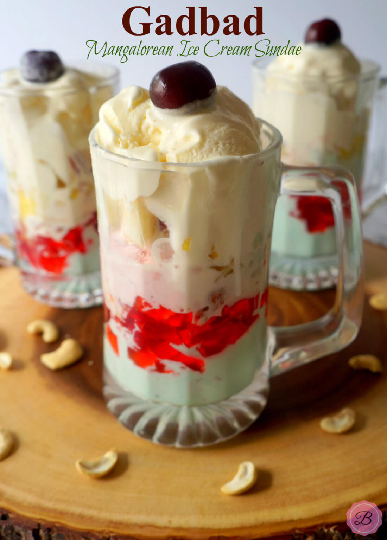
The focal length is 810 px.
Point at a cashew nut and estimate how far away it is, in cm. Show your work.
Pixel: (62, 354)
Endpoints: (44, 364), (81, 346)
Apparent span = sqrt((81 - 44)**2 + (364 - 346)**2) = 41 px
Real span ~ 2.2 cm
Depth = focal length * real span / apparent span = 810 * 2.2 / 41 = 43.5 cm
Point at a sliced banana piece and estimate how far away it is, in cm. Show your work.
Pixel: (139, 225)
Endpoints: (132, 202), (146, 246)
Apparent span = sqrt((146 - 132)**2 + (246 - 202)**2) = 46 px
Real span ~ 1.8 cm
Depth = focal length * real span / apparent span = 810 * 1.8 / 46 = 31.7 cm
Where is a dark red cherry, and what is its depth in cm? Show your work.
Pixel: (181, 85)
Endpoints: (149, 92), (213, 78)
Apparent span = sqrt((213 - 149)**2 + (92 - 78)**2) = 66 px
Real span ~ 2.5 cm
Depth = focal length * real span / apparent span = 810 * 2.5 / 66 = 30.7 cm
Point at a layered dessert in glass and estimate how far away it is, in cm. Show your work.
Pixel: (184, 237)
Endpoints: (181, 65), (187, 405)
Apparent span = sqrt((187 - 181)**2 + (405 - 65)**2) = 340 px
Real span ~ 13.9 cm
Depth = focal length * real span / apparent span = 810 * 13.9 / 340 = 33.1 cm
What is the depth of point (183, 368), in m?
0.354
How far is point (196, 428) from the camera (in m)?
0.372
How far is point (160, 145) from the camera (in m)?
0.322
